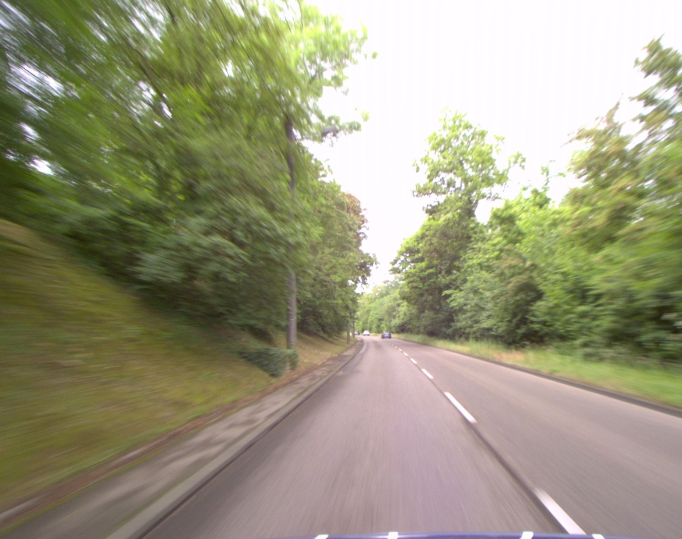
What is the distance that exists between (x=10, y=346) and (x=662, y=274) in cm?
1239

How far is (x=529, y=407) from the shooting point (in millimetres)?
7506

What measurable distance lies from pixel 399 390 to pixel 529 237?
1071 cm

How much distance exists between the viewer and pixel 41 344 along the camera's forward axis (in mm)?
6682

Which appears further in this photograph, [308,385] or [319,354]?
[319,354]

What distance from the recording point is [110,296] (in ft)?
35.7

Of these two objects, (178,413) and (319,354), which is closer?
(178,413)

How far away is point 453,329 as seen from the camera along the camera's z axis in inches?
1345

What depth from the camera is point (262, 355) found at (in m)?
11.9

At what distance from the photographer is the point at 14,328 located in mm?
6727

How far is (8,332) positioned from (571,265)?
48.5 feet

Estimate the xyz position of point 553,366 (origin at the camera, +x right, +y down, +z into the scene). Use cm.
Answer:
(667, 299, 1139)

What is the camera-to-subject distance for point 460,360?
20092mm

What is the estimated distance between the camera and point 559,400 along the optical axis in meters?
8.05

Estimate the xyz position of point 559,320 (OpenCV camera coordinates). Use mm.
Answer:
(7894, 1762, 13293)

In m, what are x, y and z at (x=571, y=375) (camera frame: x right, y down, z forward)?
(6.34, 2.84, 9.90)

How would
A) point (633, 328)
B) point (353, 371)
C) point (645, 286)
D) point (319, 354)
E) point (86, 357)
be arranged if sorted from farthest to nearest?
point (319, 354) > point (353, 371) > point (633, 328) > point (645, 286) > point (86, 357)

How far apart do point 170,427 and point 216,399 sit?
2040 millimetres

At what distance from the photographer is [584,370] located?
33.3ft

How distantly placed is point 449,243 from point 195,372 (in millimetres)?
31401

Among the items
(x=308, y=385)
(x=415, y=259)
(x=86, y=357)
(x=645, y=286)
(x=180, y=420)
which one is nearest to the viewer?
(x=180, y=420)

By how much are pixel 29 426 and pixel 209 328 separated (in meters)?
8.29

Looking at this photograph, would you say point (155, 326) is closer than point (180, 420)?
No
